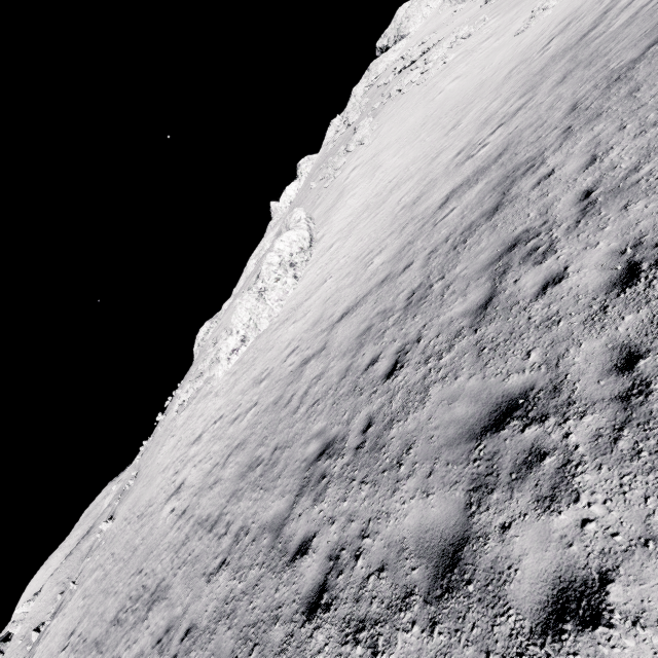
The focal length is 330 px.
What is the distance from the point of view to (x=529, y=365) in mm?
4258

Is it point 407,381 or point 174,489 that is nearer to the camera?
point 407,381

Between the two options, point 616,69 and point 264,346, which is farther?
point 264,346

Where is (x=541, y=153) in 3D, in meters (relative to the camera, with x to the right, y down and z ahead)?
(5.63, -4.65, 8.73)

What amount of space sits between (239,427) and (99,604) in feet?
31.7

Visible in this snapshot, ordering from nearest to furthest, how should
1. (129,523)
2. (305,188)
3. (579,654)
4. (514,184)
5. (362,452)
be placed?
1. (579,654)
2. (362,452)
3. (514,184)
4. (129,523)
5. (305,188)

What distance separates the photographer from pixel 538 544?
285 centimetres

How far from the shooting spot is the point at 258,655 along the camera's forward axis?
15.4 ft

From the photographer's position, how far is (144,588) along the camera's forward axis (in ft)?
35.4

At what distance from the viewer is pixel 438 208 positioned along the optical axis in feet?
40.5

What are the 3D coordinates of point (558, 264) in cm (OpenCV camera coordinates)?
(362, -101, 519)

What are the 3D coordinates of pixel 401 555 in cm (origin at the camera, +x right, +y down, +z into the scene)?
(86, 267, 388)

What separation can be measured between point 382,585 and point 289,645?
5.76ft

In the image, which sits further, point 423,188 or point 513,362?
point 423,188

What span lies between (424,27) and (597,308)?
249 feet

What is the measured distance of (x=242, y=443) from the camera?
12.2 meters

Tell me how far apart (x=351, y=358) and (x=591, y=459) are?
6.58m

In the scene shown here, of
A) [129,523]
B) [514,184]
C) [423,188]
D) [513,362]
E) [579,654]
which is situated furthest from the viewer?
[129,523]

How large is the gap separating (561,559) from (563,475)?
0.71 metres

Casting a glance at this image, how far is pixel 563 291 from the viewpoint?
470 cm

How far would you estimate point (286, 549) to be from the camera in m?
5.86

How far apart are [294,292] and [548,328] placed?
17372 millimetres

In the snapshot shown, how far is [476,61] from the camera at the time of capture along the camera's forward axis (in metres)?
22.8
